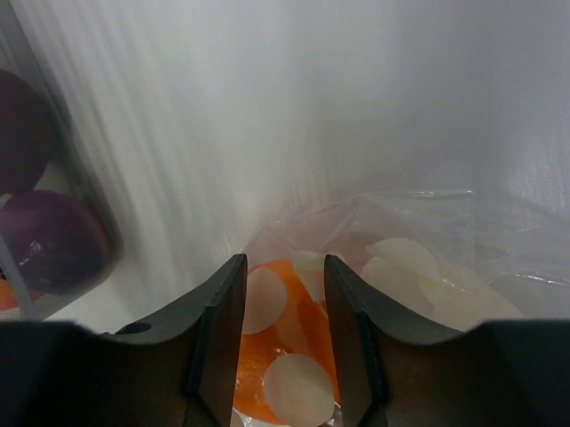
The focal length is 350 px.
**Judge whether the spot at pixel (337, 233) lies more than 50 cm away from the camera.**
no

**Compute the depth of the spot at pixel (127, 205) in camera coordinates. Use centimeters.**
about 25.7 cm

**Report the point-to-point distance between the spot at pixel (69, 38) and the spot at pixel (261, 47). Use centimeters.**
about 15.5 cm

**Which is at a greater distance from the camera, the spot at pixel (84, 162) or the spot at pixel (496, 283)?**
the spot at pixel (84, 162)

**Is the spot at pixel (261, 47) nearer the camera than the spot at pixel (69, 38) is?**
yes

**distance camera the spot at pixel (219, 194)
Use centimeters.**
about 21.9 cm

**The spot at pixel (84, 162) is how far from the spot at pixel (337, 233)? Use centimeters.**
about 20.7 cm

